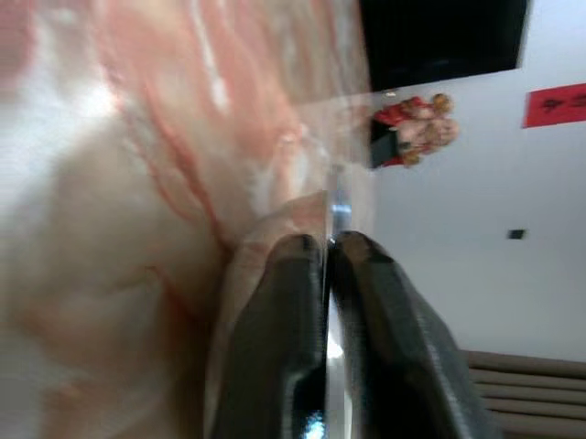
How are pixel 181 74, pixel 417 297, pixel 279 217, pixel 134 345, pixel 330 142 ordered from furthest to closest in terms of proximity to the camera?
pixel 330 142, pixel 279 217, pixel 181 74, pixel 134 345, pixel 417 297

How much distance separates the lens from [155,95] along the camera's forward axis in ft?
0.388

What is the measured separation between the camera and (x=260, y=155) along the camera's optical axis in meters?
0.198

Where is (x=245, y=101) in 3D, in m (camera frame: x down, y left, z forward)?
(-0.057, 0.024, 0.182)

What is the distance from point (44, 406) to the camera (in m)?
0.078

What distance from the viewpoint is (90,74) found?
9.3 centimetres

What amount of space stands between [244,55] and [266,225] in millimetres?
86

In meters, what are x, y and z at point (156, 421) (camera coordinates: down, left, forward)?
(0.057, 0.039, 0.105)

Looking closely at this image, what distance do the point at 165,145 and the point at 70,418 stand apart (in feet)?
0.260

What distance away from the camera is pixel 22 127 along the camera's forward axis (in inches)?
3.04

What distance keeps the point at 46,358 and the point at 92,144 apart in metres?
0.050

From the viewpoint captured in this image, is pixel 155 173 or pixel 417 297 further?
pixel 155 173

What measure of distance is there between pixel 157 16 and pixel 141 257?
0.254 feet

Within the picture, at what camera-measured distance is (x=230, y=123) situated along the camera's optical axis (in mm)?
165

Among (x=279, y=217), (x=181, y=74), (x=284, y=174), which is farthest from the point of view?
(x=284, y=174)

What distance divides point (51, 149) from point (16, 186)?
0.012 meters

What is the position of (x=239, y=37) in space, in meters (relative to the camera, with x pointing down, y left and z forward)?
(-0.087, 0.027, 0.179)

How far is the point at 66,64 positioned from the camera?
0.086 meters

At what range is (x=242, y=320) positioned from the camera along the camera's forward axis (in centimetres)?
6.9

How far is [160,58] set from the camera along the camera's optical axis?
122 millimetres

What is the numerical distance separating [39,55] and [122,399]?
0.083 meters

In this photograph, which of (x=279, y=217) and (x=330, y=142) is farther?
(x=330, y=142)

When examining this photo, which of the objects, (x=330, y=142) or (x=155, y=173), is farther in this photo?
(x=330, y=142)
